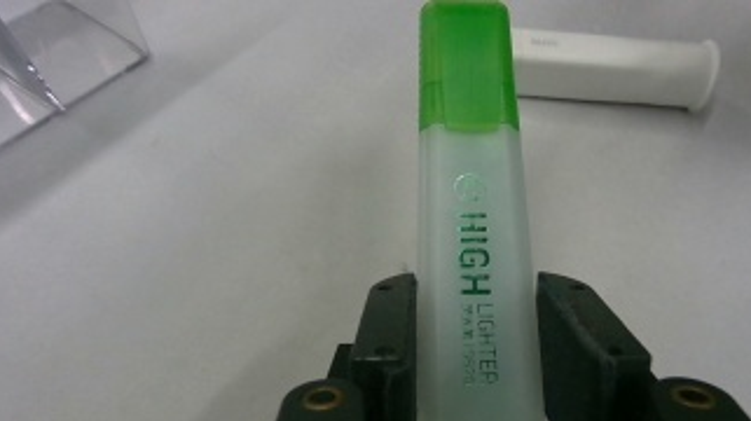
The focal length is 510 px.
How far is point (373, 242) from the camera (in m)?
0.172
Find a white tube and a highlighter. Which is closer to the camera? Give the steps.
White tube: at (618, 71), depth ≈ 19.6 cm
Highlighter: at (476, 291), depth ≈ 8.6 cm
Comparison: 8.6 < 19.6
Answer: highlighter
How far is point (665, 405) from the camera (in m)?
0.065
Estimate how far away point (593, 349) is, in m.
0.074
